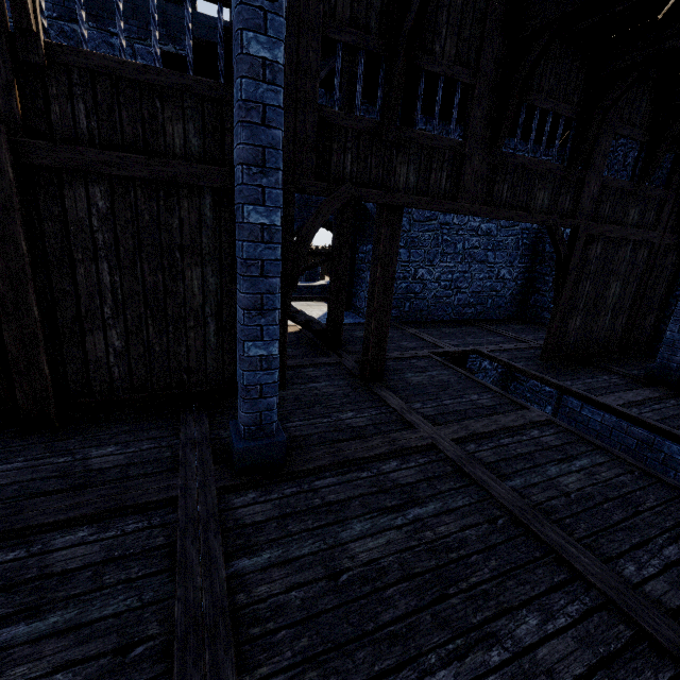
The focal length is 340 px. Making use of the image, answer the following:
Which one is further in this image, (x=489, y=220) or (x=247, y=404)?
(x=489, y=220)

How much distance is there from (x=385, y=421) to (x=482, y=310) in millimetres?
9007

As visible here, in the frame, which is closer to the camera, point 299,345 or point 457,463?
point 457,463

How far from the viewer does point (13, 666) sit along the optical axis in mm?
1933

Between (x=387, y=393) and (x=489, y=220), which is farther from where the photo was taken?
(x=489, y=220)

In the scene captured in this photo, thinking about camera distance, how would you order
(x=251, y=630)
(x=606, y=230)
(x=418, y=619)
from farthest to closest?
(x=606, y=230), (x=418, y=619), (x=251, y=630)

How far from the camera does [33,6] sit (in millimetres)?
3135

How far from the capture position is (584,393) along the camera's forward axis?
20.9 ft

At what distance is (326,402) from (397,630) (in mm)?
3265

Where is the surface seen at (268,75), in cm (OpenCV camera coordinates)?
(-57, -208, 268)

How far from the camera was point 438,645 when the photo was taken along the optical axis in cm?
221

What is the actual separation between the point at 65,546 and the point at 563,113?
29.0 feet

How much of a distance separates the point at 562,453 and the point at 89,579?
16.8 feet

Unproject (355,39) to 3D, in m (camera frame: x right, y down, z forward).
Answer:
(0.20, -3.80, 4.30)

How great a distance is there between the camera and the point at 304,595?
2439 mm

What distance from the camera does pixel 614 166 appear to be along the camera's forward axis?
1015cm

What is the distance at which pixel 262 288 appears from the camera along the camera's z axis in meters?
3.15

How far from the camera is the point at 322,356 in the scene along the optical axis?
7.36 meters

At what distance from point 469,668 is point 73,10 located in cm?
1204

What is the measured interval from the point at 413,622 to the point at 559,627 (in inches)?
40.4

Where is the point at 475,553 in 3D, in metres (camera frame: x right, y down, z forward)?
(1.16, 1.82, 2.91)

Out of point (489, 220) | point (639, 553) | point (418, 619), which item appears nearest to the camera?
point (418, 619)

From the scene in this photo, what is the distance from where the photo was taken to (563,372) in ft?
24.8
